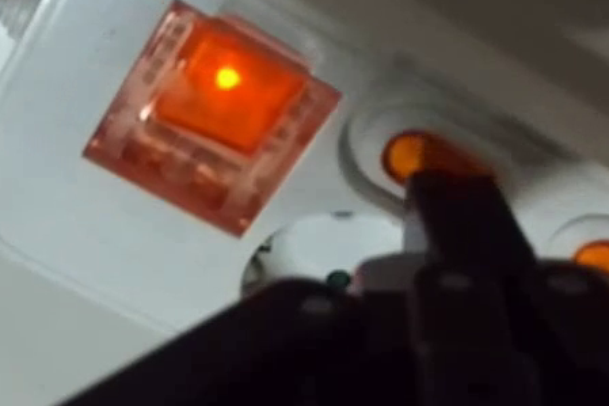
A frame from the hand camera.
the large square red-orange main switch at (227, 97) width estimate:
33 mm
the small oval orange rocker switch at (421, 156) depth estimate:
175 mm
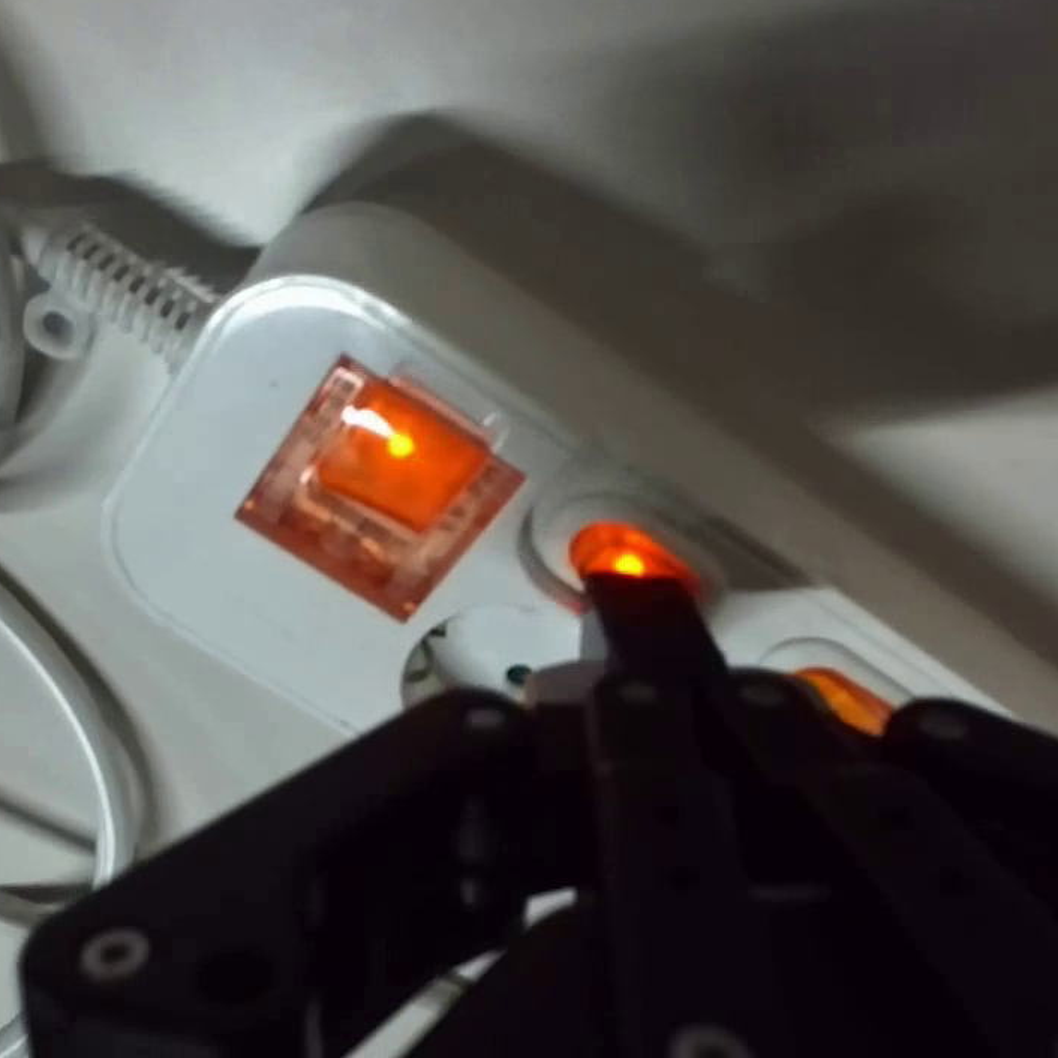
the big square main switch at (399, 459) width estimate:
32 mm
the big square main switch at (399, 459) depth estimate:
164 mm
